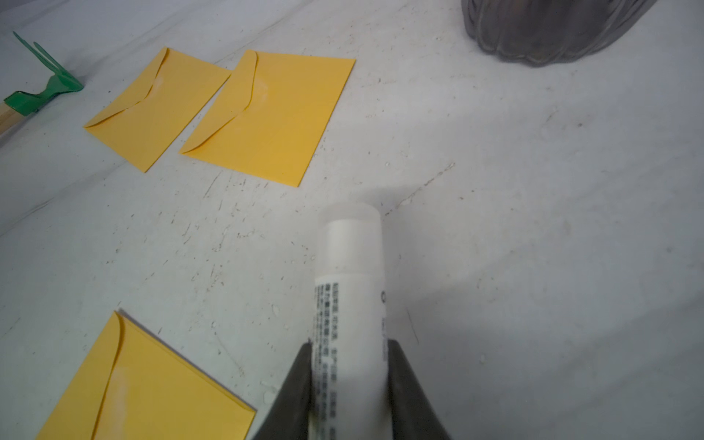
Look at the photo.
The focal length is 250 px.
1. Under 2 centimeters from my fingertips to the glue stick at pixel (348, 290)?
No.
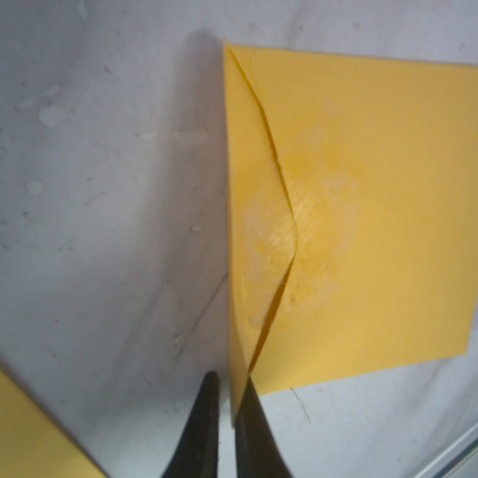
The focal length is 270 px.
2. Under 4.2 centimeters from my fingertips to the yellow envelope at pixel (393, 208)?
No.
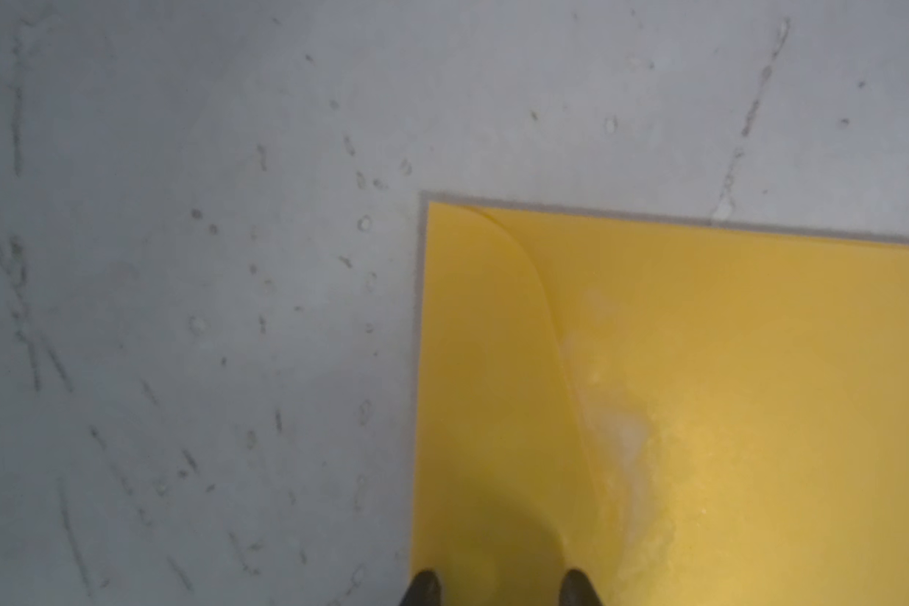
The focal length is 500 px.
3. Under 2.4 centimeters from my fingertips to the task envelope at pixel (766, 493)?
No.
